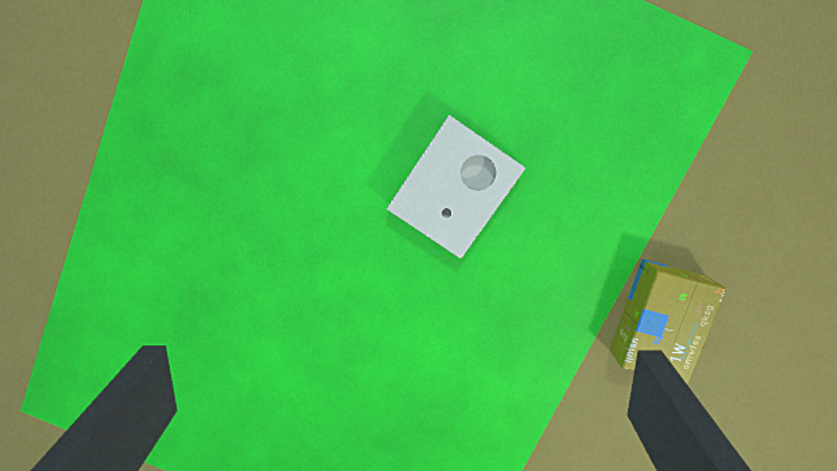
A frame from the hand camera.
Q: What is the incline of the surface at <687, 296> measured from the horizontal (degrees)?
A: roughly 0 deg
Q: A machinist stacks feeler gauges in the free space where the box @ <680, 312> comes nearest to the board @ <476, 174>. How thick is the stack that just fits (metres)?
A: roughly 0.09 m
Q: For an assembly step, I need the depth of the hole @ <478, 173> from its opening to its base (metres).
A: roughly 0.01 m
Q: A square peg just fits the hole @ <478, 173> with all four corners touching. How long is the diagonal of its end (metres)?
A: roughly 0.02 m
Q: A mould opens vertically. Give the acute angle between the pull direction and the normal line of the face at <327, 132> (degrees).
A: roughly 0 deg
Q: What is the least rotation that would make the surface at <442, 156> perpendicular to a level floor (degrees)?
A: roughly 90 deg
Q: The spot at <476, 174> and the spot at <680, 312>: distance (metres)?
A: roughly 0.14 m
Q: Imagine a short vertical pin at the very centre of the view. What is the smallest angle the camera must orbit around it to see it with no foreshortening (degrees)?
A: roughly 77 deg
